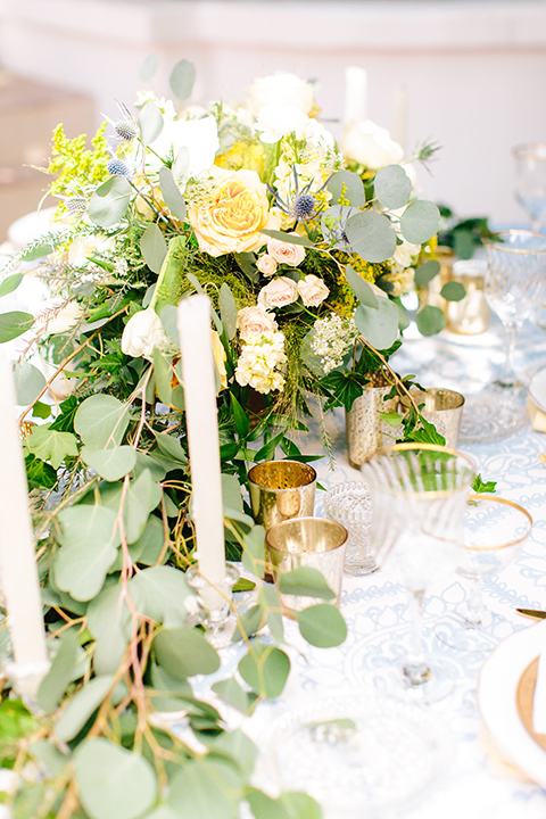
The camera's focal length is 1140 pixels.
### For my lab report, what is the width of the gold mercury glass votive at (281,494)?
5.8cm

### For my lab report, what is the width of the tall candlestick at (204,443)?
2.0cm

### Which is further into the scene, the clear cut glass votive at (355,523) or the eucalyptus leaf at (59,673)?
the clear cut glass votive

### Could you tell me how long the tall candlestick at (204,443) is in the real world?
21.3cm

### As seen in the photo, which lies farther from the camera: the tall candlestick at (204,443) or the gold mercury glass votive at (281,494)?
the gold mercury glass votive

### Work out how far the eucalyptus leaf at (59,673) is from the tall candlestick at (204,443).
18.1cm

